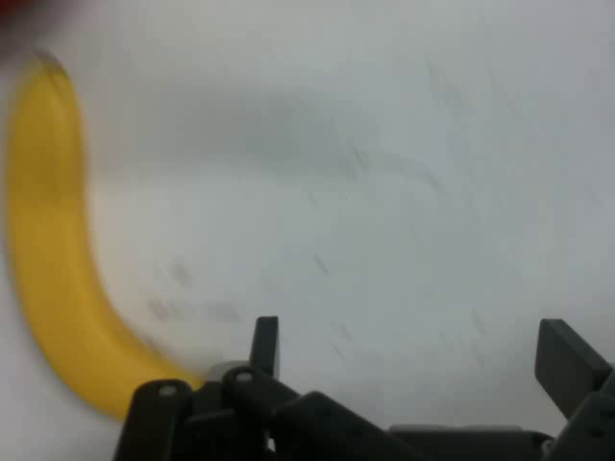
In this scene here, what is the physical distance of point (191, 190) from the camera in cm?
29.8

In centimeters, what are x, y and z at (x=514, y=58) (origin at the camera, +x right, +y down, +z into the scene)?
(10.6, -8.8, 30.1)

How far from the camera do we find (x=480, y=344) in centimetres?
31.7

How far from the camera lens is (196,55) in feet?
0.95

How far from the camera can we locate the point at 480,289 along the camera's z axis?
0.31 meters

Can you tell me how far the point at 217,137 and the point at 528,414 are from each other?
227 mm

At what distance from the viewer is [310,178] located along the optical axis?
0.30 meters

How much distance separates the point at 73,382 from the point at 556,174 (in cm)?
26.8

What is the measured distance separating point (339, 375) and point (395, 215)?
0.09 m

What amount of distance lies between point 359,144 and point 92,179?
137 millimetres

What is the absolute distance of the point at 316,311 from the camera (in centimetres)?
30.9

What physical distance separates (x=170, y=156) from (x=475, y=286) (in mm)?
174

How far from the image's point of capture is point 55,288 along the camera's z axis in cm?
27.9

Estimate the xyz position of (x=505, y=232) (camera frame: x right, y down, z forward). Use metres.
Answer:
(0.105, 0.002, 0.311)

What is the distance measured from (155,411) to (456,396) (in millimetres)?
240

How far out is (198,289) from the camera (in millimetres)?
304

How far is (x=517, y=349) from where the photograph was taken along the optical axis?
31.9 centimetres

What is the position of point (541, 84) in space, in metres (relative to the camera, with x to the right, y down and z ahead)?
(0.120, -0.075, 0.303)
